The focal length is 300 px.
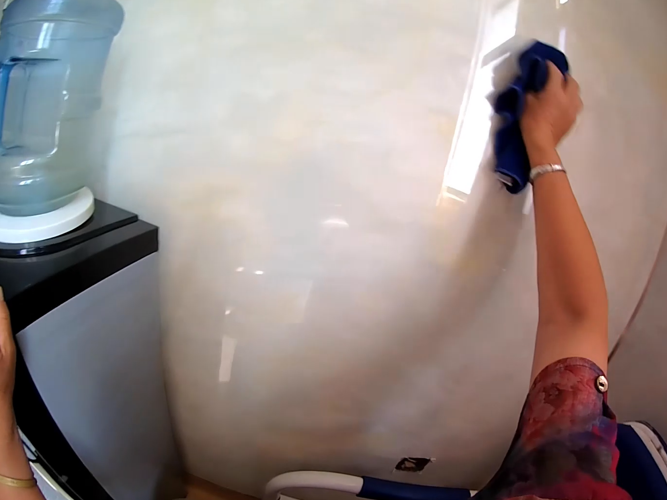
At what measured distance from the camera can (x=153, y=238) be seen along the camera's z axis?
36.6 cm

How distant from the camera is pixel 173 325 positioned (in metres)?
0.475

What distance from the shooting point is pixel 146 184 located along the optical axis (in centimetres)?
39.7

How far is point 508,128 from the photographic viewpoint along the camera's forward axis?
308mm

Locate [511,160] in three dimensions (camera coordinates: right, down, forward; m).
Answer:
(0.222, -0.110, 0.314)

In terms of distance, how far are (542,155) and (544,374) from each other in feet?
0.809

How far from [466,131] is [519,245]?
188mm

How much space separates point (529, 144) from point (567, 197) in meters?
0.086

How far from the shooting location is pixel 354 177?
0.372 meters

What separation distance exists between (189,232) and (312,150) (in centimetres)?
22.2

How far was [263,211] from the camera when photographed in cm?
40.1

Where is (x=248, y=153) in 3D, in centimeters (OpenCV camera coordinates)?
(-11.4, -12.9, 37.6)

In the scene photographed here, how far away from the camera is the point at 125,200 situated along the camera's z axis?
404 millimetres

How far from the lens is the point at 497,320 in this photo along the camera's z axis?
0.428 metres

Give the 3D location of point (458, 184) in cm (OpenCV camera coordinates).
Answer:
(16.4, -8.6, 36.3)

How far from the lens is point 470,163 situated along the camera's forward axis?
353 mm
